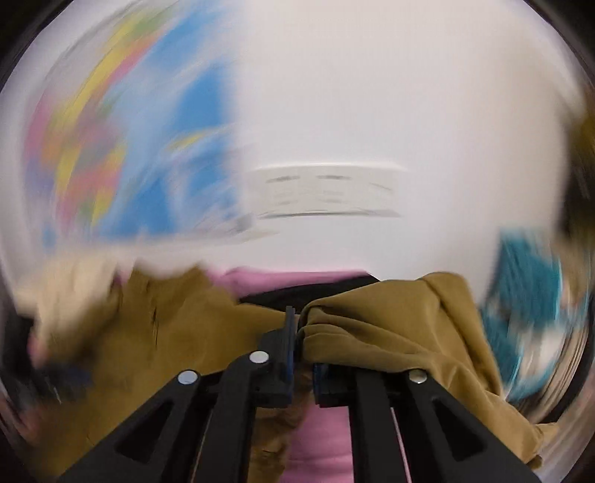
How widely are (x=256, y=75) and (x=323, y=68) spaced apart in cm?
10.3

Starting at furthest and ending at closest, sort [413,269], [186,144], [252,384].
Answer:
[413,269]
[186,144]
[252,384]

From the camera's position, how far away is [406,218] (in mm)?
357

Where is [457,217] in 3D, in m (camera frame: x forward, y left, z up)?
(0.350, -0.302, 0.067)

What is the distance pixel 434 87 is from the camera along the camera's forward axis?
255 mm

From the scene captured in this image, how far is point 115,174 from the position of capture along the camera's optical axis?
33.3cm

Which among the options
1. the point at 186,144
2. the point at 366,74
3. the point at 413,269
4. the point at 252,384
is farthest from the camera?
the point at 413,269

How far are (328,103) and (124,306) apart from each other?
48.6 centimetres

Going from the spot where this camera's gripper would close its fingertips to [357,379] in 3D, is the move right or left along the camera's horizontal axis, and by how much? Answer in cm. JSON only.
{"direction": "right", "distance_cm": 1.9}

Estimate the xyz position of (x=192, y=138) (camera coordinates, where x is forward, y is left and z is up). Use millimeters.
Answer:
(321, 177, 195)

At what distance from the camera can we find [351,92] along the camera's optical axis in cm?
27.7

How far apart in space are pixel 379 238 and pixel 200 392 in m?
0.366

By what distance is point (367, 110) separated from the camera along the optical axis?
28.8 centimetres

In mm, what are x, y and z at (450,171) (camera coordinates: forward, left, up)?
(316, -267, 143)

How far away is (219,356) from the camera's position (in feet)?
0.803

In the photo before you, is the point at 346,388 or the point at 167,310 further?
the point at 167,310

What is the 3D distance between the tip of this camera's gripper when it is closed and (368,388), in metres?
0.072

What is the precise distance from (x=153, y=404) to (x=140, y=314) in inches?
13.98

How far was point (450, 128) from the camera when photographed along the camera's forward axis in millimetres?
283

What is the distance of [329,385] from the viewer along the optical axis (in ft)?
0.231

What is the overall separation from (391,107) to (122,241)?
58.5 centimetres

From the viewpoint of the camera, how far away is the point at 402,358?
0.067 meters

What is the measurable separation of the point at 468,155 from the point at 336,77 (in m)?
0.267

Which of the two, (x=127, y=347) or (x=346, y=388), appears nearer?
(x=346, y=388)

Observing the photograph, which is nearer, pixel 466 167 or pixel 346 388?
pixel 346 388

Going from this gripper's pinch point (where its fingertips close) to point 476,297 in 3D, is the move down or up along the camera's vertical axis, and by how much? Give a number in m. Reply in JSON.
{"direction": "down", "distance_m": 0.073}

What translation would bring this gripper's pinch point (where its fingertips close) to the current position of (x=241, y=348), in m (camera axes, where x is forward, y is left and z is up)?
(0.122, 0.067, -0.078)
